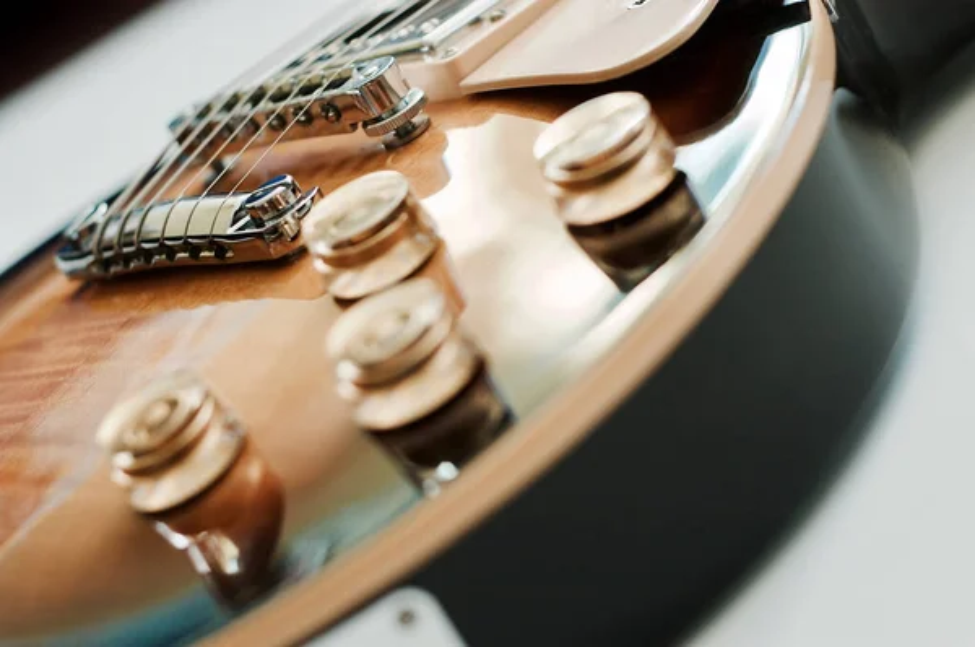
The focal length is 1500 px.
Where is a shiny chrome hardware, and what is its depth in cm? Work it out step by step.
Pixel: (189, 231)
Edges: (56, 257), (309, 208)
Size in pixels = √((309 - 56)² + (257 - 208)²) = 258 px
True size ≈ 8.5 cm
Depth = focal length × true size / size in pixels = 1500 × 8.5 / 258 = 49.4 cm
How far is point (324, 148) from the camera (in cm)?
53.3
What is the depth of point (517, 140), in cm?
46.2
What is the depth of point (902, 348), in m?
0.423
